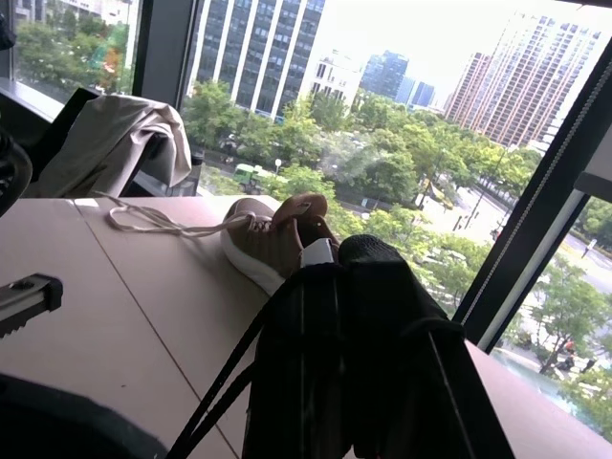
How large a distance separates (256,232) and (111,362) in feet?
0.734

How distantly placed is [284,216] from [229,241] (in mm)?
95

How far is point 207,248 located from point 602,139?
25.50 inches

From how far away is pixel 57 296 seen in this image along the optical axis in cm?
15.2

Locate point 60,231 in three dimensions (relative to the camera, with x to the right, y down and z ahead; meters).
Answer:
(-0.304, 0.004, 0.472)

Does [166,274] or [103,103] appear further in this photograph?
[103,103]

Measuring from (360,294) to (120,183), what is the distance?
2.831 feet

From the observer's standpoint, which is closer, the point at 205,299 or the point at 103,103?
the point at 205,299

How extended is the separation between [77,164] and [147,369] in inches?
28.02

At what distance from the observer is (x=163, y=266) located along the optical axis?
467 millimetres

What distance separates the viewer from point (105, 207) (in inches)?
22.09

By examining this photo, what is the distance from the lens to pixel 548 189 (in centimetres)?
66.2

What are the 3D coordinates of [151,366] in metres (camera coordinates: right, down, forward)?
(-0.133, 0.123, 0.332)

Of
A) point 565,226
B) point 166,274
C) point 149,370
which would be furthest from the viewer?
point 565,226

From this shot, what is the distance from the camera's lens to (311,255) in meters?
0.081

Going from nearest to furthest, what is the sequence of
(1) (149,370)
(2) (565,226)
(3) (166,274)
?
(1) (149,370) < (3) (166,274) < (2) (565,226)

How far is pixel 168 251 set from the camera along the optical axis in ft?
1.641

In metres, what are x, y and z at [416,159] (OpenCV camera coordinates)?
(0.318, -0.191, 1.027)

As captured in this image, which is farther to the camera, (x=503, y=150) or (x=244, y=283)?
(x=503, y=150)

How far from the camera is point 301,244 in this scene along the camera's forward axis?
17.57 inches

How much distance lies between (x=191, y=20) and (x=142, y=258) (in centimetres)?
89.0

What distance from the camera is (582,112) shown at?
0.632 meters

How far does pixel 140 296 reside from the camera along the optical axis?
406 millimetres
